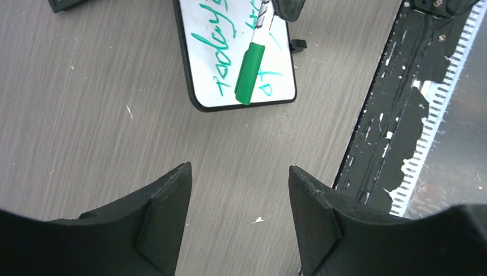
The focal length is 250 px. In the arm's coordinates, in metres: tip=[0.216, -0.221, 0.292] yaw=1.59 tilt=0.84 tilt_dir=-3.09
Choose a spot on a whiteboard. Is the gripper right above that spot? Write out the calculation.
Whiteboard: pixel (217, 21)
Where the gripper would land: (247, 144)
Error right in the picture ~ -0.031 m
Error up in the picture ~ 0.146 m
Picture right, in the arm's axes = (cos(yaw), sin(yaw)) = (cos(1.59), sin(1.59)) = (-0.019, 1.000)
Picture up, in the arm's axes = (-sin(yaw), cos(yaw)) = (-1.000, -0.019)
Move = error right * picture right + error up * picture up = -0.031 * (-0.019, 1.000) + 0.146 * (-1.000, -0.019) = (-0.145, -0.034) m
Goal = tip + move = (0.216, -0.221) + (-0.145, -0.034) = (0.071, -0.255) m
Distance to move = sqrt((-0.145)**2 + (-0.034)**2) = 0.149 m
Lined up (within 0.02 m)? 0.149 >= 0.02, so no
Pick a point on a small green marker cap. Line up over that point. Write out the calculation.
Small green marker cap: pixel (254, 54)
Where the gripper would land: (247, 144)
Error right in the picture ~ 0.009 m
Error up in the picture ~ 0.074 m
Picture right, in the arm's axes = (cos(yaw), sin(yaw)) = (cos(1.59), sin(1.59)) = (-0.019, 1.000)
Picture up, in the arm's axes = (-sin(yaw), cos(yaw)) = (-1.000, -0.019)
Move = error right * picture right + error up * picture up = 0.009 * (-0.019, 1.000) + 0.074 * (-1.000, -0.019) = (-0.074, 0.008) m
Goal = tip + move = (0.216, -0.221) + (-0.074, 0.008) = (0.142, -0.213) m
Distance to move = sqrt((-0.074)**2 + 0.008**2) = 0.074 m
Lined up before moving (within 0.02 m)? 0.074 >= 0.02, so no
